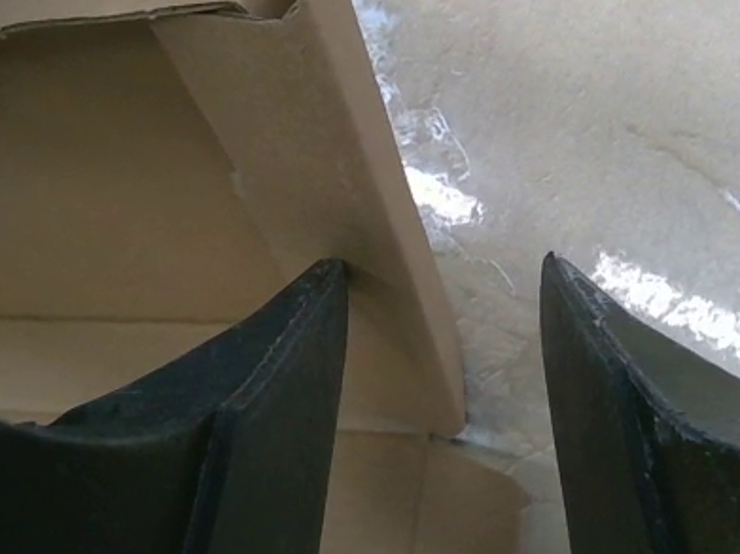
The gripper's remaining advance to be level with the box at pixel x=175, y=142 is 3.1 centimetres.
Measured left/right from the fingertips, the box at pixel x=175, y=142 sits 6.0 centimetres left.
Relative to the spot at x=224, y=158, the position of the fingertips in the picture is lower.
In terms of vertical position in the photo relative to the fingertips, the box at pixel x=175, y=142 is further up.
